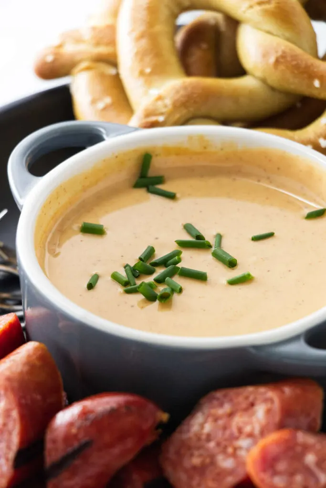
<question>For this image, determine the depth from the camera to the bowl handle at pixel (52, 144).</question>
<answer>32.6 centimeters.</answer>
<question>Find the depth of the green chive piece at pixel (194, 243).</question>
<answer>29.9 centimeters.</answer>
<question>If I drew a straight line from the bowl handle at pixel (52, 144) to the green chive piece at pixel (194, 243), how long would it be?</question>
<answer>6.4 centimeters.</answer>
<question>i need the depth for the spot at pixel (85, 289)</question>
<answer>28.5 centimeters.</answer>
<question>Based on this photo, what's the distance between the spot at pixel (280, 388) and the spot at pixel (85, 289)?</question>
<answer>6.9 centimeters.</answer>
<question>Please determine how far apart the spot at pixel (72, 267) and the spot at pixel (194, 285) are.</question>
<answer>3.8 centimeters.</answer>
